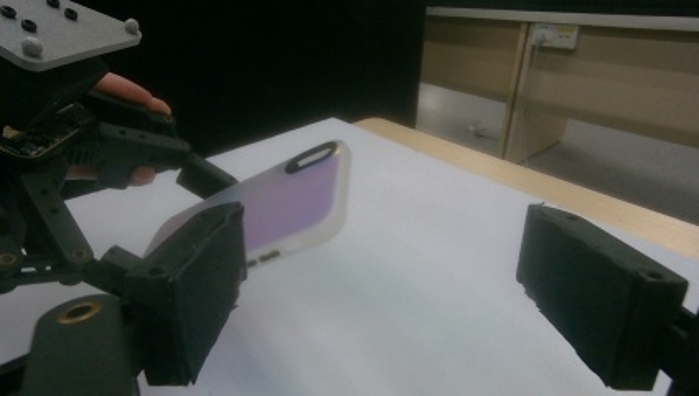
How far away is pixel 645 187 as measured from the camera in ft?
5.24

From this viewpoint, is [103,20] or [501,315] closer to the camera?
[103,20]

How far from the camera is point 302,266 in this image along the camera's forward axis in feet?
1.04

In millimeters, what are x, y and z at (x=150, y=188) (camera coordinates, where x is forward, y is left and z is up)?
(449, 250, 12)

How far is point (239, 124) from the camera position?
3.847 ft

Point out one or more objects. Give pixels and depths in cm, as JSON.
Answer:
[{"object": "case", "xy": [287, 205], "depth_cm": 16.8}]

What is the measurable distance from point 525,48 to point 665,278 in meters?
1.71

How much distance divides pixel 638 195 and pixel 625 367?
6.267 feet

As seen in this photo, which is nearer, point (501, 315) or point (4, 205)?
point (4, 205)

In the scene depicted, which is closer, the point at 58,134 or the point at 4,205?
the point at 4,205

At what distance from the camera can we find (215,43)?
1031 millimetres

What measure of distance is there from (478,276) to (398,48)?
126.8 cm

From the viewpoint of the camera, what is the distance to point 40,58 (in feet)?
0.42

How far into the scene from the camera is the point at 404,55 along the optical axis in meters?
1.38

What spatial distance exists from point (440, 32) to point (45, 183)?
6.238 ft

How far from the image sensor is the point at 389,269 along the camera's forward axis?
1.016 ft

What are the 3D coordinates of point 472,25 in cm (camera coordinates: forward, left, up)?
(163.3, -56.2, 79.2)

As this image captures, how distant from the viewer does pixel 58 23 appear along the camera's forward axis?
14.4 centimetres
